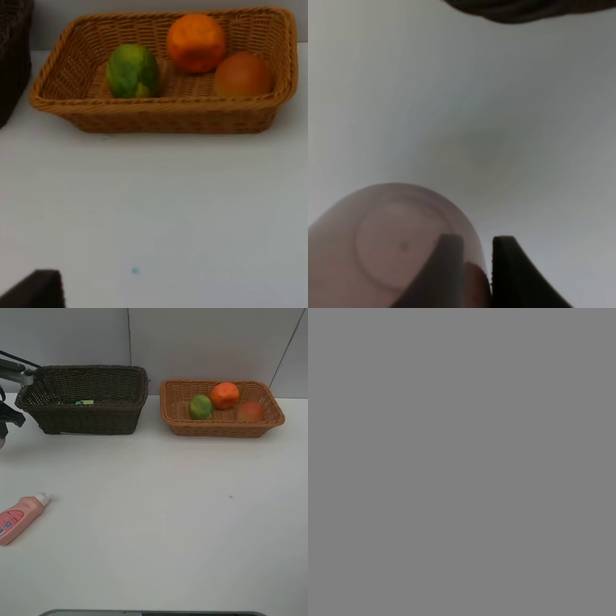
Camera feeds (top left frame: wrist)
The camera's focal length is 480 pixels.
To grasp the tangerine at pixel (196, 43), the gripper must open about 73 mm.
